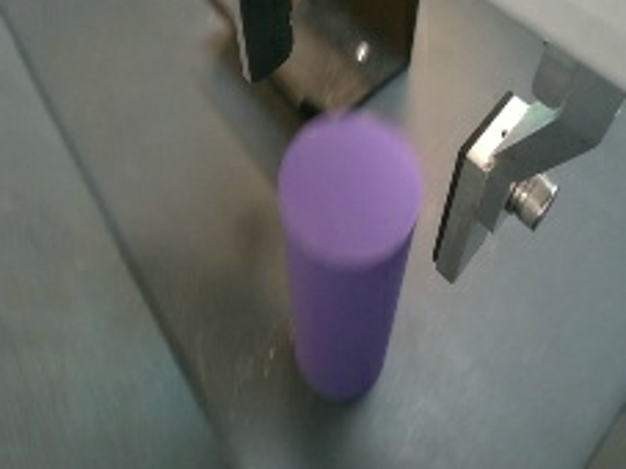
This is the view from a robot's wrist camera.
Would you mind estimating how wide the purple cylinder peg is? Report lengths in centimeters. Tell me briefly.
Something like 4.2 cm.
